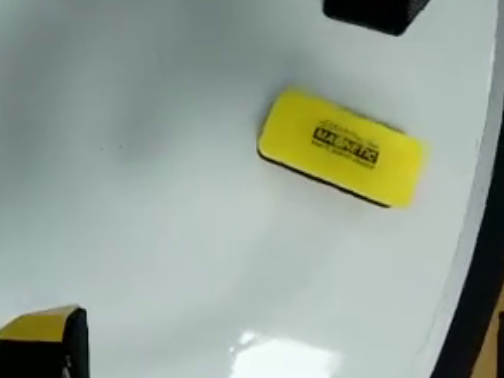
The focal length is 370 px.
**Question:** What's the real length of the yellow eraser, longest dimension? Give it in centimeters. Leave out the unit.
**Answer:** 11

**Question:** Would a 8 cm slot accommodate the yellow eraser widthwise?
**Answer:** yes

